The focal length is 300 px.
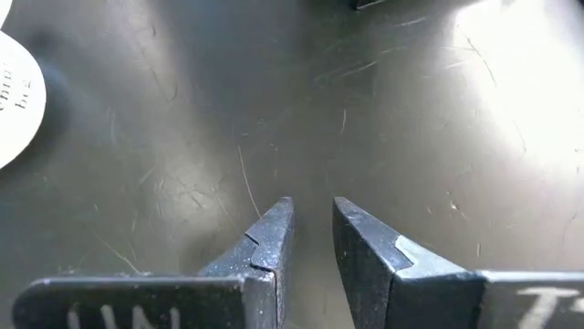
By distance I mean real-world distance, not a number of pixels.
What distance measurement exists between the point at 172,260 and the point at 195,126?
8.8 cm

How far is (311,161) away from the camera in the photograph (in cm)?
20.1

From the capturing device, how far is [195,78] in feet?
0.676

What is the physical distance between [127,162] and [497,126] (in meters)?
0.263

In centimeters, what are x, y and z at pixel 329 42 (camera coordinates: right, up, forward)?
(2.9, 9.1, 21.9)

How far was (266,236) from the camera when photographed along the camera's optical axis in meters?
0.073

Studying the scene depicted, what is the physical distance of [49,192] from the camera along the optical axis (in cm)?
18.5

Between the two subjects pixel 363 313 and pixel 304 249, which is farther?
pixel 304 249

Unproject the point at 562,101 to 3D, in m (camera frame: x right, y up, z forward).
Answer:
(0.209, 0.049, 0.225)

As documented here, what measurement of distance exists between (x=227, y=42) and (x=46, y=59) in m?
0.124

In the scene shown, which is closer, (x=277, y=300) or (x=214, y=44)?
(x=277, y=300)

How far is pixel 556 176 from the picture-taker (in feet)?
0.697

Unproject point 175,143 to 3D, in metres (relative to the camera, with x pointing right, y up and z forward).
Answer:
(-0.077, 0.015, 0.196)

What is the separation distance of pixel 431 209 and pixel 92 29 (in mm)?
268

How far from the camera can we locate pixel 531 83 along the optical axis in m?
0.226

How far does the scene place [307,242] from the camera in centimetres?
19.1

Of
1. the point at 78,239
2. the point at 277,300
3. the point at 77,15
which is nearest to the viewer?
the point at 277,300

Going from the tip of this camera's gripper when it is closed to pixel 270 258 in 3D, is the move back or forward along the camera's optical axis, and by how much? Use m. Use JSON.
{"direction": "back", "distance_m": 0.046}

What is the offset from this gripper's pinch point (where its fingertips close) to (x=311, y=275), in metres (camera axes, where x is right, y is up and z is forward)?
(0.003, -0.051, 0.078)

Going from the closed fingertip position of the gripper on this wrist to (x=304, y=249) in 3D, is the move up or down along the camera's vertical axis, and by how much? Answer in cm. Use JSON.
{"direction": "down", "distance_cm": 3.5}

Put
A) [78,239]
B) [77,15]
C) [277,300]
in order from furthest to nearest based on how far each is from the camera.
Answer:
[77,15] → [78,239] → [277,300]

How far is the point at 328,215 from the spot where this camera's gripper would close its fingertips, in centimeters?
8.8

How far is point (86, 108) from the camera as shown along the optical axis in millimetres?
196

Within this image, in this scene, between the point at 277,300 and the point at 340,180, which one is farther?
the point at 340,180

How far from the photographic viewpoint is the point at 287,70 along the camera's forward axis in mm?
212

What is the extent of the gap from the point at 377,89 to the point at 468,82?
72 mm

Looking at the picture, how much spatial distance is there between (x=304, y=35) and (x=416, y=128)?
10.7cm
